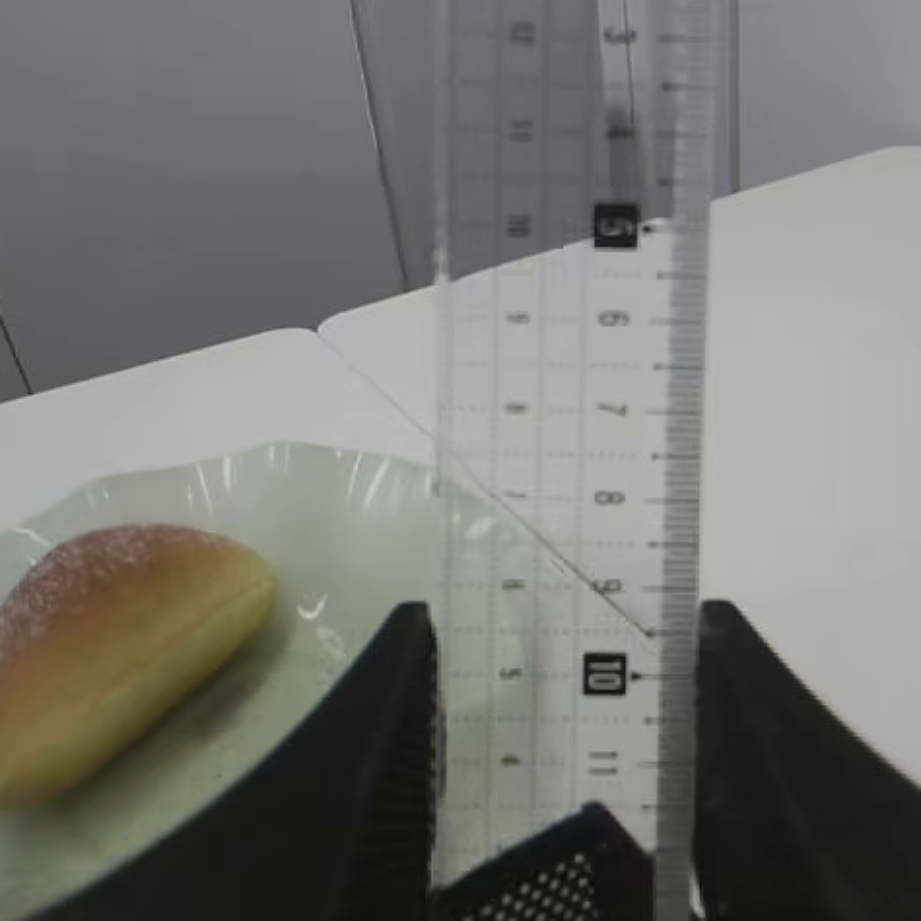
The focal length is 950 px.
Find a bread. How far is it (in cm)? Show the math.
Location: (96, 649)
Endpoints: (27, 572), (158, 723)
Size in the image = sqrt((158 - 27)**2 + (723 - 572)**2) = 200 px
Actual size ~ 6.4 cm
Distance = focal length * actual size / size in the image = 950 * 6.4 / 200 = 30.4 cm
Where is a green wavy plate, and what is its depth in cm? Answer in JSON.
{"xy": [331, 506], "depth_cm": 38.2}
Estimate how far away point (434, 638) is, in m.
0.105
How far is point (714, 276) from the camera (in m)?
0.683
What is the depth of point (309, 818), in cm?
7.3
